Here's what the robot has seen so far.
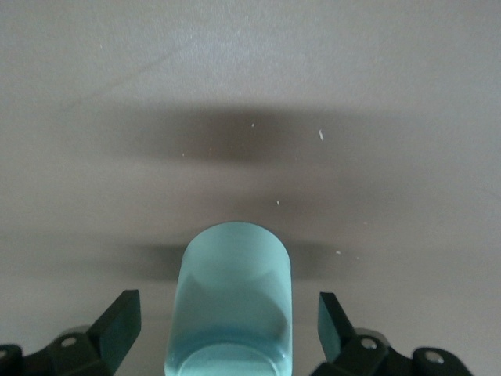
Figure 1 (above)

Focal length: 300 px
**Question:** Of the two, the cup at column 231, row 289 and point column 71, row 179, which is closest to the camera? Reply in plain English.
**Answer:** Checking the cup at column 231, row 289 against point column 71, row 179, the one with less depth is the cup at column 231, row 289.

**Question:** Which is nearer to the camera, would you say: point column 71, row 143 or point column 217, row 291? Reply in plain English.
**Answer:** Looking at point column 71, row 143 and point column 217, row 291, what sits nearer the lens is point column 217, row 291.

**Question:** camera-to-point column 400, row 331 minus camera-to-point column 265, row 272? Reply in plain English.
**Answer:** Seen from the camera, point column 400, row 331 lies further off than point column 265, row 272 by about 6.2 centimetres.

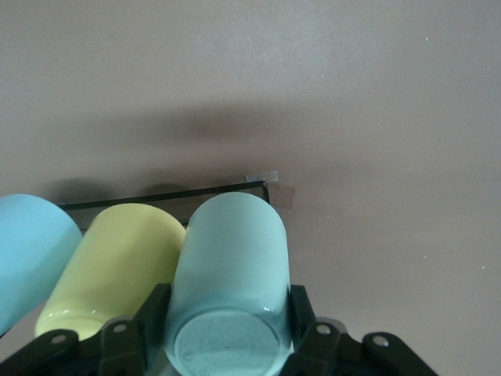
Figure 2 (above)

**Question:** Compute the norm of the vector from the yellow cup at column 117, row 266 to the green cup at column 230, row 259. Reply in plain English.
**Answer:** The segment joining the yellow cup at column 117, row 266 and the green cup at column 230, row 259 has a length of 7.1 centimetres.

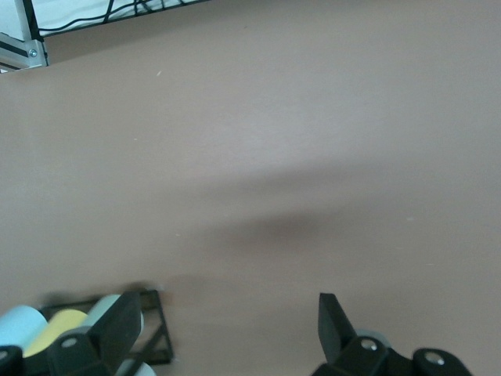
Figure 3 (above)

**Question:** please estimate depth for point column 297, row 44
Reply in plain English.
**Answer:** The estimated depth of point column 297, row 44 from the camera is 44.7 centimetres.

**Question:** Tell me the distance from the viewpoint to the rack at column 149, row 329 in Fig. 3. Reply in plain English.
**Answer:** Relative to the camera, the rack at column 149, row 329 in Fig. 3 sits at a depth of 52.2 centimetres.

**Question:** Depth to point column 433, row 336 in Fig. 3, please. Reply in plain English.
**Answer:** Looking through the camera, point column 433, row 336 in Fig. 3 is about 48.4 centimetres away.

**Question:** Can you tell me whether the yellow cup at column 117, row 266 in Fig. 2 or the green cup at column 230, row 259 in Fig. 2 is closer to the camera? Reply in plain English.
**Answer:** Weighing the yellow cup at column 117, row 266 in Fig. 2 against the green cup at column 230, row 259 in Fig. 2 for camera distance, the nearer is the green cup.

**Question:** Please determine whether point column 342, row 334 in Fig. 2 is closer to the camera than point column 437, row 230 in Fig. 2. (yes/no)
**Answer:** Yes.

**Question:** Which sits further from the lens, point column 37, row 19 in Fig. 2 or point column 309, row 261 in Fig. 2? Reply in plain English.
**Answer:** Looking at point column 309, row 261 in Fig. 2 and point column 37, row 19 in Fig. 2, the one further back is point column 309, row 261 in Fig. 2.

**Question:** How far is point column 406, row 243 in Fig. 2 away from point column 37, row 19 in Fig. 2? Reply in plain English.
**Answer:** The distance separating point column 406, row 243 in Fig. 2 and point column 37, row 19 in Fig. 2 is roughly 39.4 centimetres.

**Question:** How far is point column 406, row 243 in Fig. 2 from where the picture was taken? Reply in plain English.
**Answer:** Looking through the camera, point column 406, row 243 in Fig. 2 is about 31.6 centimetres away.

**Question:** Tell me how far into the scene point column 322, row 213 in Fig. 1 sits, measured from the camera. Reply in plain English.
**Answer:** Judging by eye, point column 322, row 213 in Fig. 1 is 19.3 centimetres from the camera.

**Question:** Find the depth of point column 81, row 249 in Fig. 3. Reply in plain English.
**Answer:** The depth at point column 81, row 249 in Fig. 3 is 52.0 centimetres.

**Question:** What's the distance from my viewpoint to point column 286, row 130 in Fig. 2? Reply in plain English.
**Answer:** The distance between the camera and point column 286, row 130 in Fig. 2 comes out to 27.4 centimetres.

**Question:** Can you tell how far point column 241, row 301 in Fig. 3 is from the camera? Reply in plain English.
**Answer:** The range from the camera to point column 241, row 301 in Fig. 3 is 50.6 centimetres.

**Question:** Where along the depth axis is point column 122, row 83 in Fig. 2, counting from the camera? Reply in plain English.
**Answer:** The depth of point column 122, row 83 in Fig. 2 is 25.9 centimetres.

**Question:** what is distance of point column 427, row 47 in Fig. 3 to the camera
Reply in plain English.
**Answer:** Relative to the camera, point column 427, row 47 in Fig. 3 sits at a depth of 43.1 centimetres.

